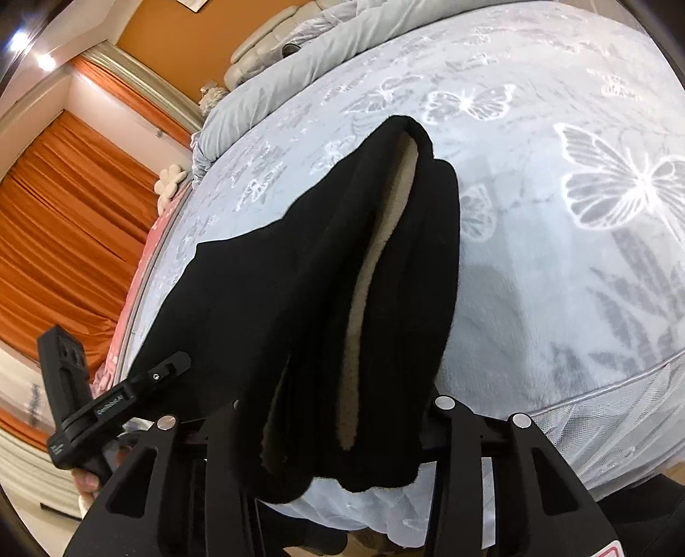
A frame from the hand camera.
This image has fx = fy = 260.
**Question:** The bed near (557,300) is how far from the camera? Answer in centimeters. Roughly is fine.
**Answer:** about 10 cm

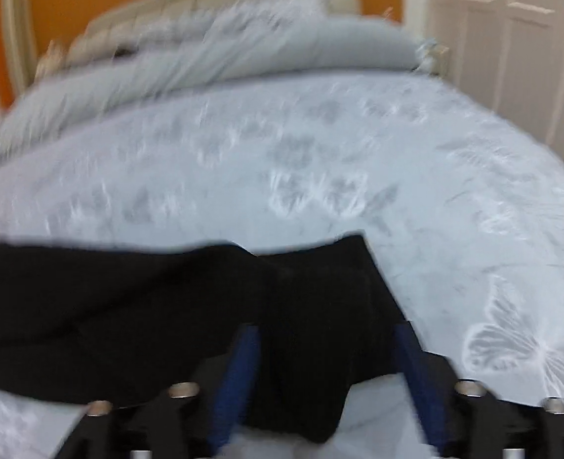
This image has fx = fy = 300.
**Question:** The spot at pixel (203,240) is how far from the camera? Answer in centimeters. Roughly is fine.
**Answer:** about 29 cm

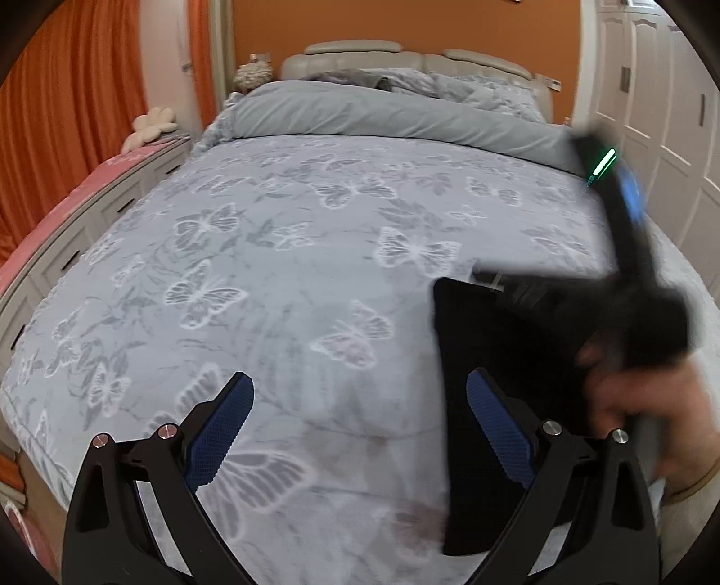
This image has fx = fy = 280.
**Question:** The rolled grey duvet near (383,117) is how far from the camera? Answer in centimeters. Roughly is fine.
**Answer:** about 79 cm

